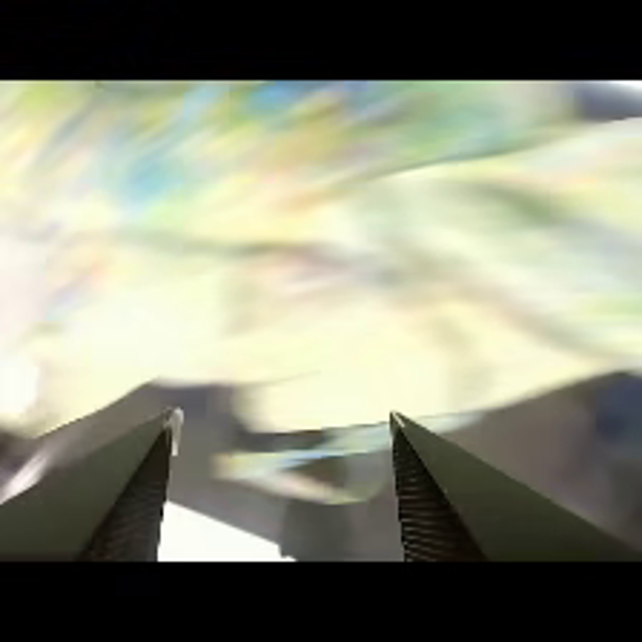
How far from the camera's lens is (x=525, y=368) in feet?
0.97

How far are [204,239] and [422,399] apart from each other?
0.406 feet

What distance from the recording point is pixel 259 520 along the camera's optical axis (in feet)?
1.06

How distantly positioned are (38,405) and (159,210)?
0.361ft

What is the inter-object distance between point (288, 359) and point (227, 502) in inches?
3.09

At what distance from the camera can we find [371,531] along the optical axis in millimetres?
323

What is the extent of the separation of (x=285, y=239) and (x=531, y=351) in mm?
121

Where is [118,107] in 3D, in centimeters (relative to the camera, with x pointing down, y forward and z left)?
(-11.2, 29.7, 7.2)

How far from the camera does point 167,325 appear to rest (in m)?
0.30

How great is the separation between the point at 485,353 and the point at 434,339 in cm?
2.4

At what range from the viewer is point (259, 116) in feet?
0.94

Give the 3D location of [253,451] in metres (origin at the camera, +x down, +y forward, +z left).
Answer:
(0.046, 0.315, 0.012)

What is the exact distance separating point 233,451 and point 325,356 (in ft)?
0.21

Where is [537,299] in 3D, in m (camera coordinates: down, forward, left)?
(-0.025, 0.289, -0.114)

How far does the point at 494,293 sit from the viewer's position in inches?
11.40

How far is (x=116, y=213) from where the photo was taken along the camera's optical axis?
0.984 ft

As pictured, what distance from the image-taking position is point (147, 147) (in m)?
0.30

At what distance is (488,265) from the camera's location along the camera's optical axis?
0.29m
